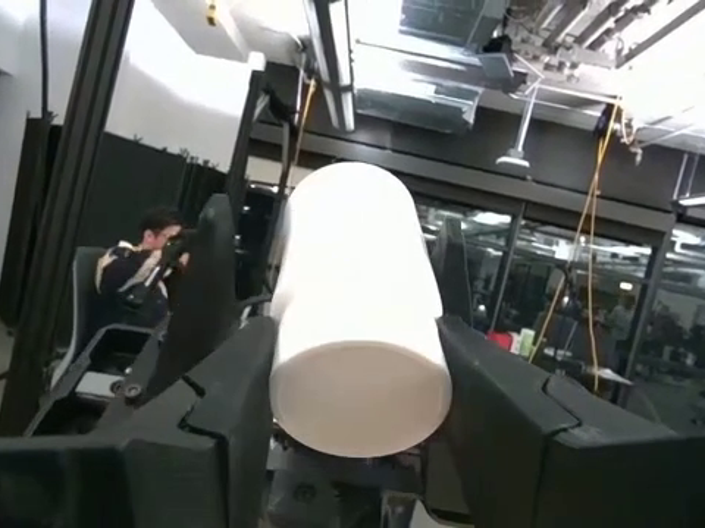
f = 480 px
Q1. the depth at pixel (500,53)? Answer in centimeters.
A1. That's 288.9 cm.

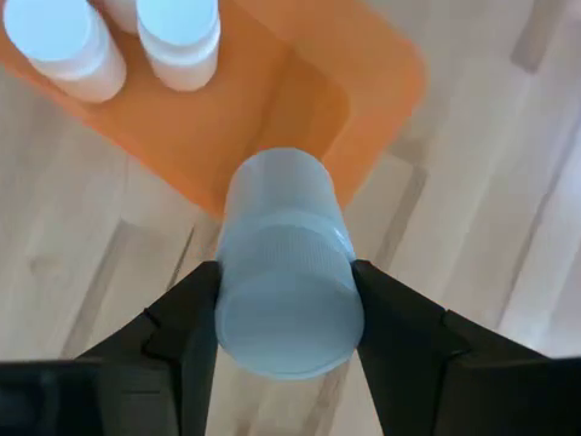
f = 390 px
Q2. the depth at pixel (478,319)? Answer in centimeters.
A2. That's 29.3 cm.

